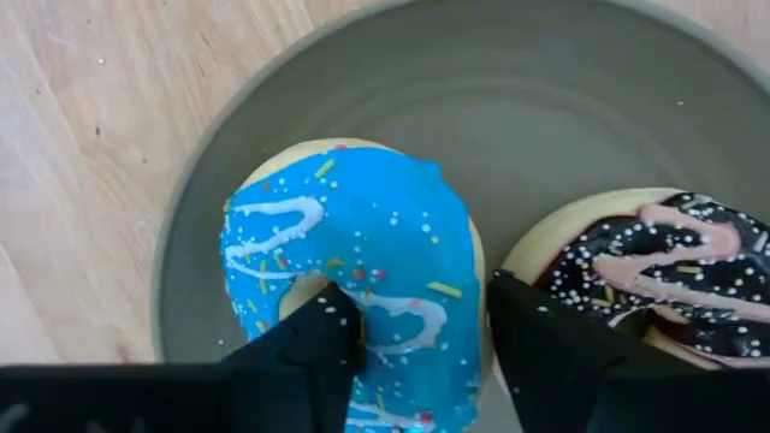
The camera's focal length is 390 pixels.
<question>If this photo were flipped horizontally, left to right, would the blue-iced donut seen at (360, 283) be on the left or right side of the chocolate donut seen at (651, 271)?</question>
<answer>Right</answer>
<question>If the gripper were lined up over the chocolate donut seen at (651, 271) but meant to reach the blue-iced donut seen at (360, 283), which way should it shift in the image, left or right?</question>
<answer>Left</answer>
